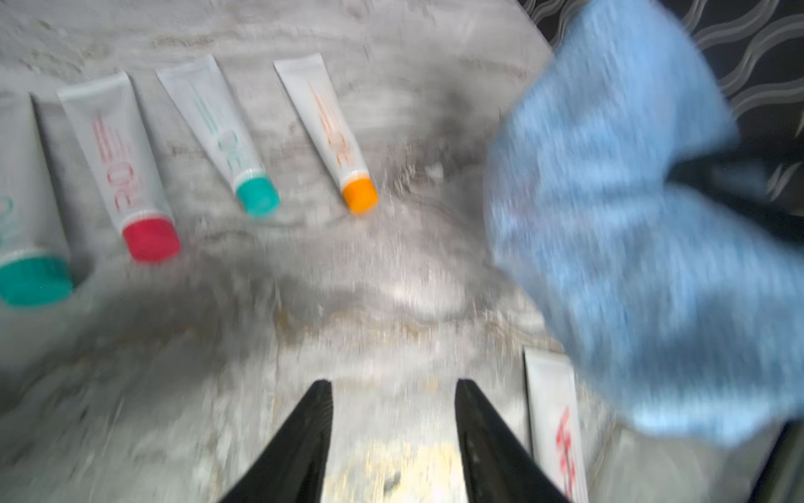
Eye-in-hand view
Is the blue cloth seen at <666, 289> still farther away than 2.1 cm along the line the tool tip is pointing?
yes
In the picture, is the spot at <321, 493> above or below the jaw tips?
below
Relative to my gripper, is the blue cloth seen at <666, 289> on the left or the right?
right
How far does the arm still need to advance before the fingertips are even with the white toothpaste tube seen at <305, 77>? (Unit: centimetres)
~27.1 cm
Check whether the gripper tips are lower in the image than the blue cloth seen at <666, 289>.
yes
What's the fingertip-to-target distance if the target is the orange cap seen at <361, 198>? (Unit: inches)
~6.5 in
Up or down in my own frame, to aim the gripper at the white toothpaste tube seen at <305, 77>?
up
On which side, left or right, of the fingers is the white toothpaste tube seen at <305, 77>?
left
